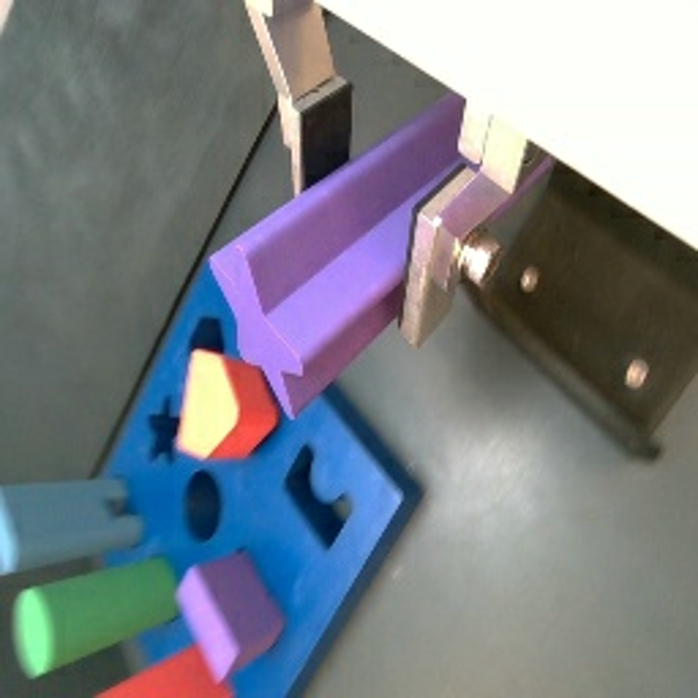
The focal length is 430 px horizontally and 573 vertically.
the blue board near x=328, y=549 distance from viewpoint ... 0.291 meters.
less depth (point x=28, y=355 vs the fixture near x=584, y=314) ... The fixture near x=584, y=314.
point x=533, y=527 depth (from camera) ... 0.277 meters.
